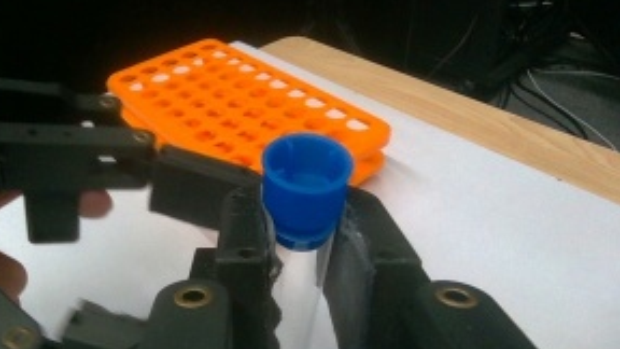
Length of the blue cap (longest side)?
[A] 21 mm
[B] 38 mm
A

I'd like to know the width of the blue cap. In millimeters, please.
14 mm

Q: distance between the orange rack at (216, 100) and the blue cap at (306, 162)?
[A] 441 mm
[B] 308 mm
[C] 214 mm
B

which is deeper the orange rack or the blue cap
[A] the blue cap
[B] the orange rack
B

